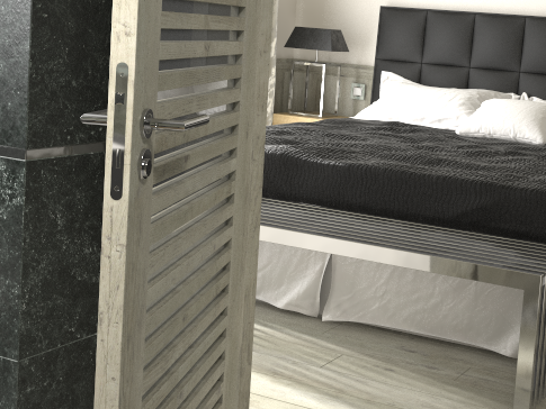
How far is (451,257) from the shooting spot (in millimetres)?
3951

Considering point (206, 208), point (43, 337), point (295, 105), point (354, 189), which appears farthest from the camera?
point (295, 105)

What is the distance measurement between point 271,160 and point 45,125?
247 centimetres

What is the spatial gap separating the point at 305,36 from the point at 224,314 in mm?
5018

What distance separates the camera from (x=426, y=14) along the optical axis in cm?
744

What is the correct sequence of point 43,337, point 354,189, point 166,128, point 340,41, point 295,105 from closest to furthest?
point 166,128
point 43,337
point 354,189
point 340,41
point 295,105

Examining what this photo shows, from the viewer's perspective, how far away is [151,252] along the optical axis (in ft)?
7.26

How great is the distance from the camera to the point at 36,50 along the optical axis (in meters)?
2.54

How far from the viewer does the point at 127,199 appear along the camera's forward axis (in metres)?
1.98

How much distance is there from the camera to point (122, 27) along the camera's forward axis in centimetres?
192

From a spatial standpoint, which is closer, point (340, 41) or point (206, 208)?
point (206, 208)

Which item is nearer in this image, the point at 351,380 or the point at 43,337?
the point at 43,337

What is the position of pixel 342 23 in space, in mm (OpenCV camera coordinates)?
(568, -1483, 7937)

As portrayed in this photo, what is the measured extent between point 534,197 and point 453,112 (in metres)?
2.57

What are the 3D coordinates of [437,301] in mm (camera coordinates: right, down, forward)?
(766, 454, 4574)

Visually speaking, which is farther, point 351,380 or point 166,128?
point 351,380

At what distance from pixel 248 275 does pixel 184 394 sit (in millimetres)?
669

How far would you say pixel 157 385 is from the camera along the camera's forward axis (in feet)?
7.68

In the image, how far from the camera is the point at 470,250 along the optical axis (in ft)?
13.3

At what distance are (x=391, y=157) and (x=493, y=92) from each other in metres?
2.21

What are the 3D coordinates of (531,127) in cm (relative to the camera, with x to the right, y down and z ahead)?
(166, -49, 615)

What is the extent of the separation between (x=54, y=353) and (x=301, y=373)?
1.58m

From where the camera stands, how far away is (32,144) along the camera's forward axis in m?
2.59
